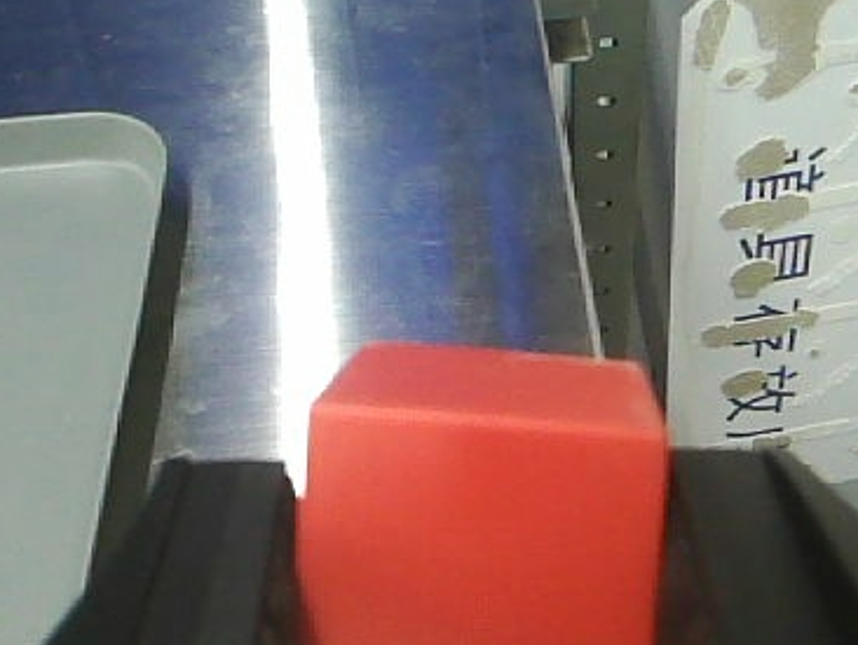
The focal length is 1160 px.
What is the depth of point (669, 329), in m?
1.008
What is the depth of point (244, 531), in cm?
9.3
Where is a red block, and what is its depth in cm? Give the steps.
Location: (481, 521)
Edges: (299, 547), (656, 574)
Size in the image = sqrt((656 - 299)^2 + (574 - 547)^2) = 358 px
Real size ≈ 3.0 cm
Distance = focal length * real size / size in the image = 1160 * 3.0 / 358 = 9.7 cm
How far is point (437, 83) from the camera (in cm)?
43.5
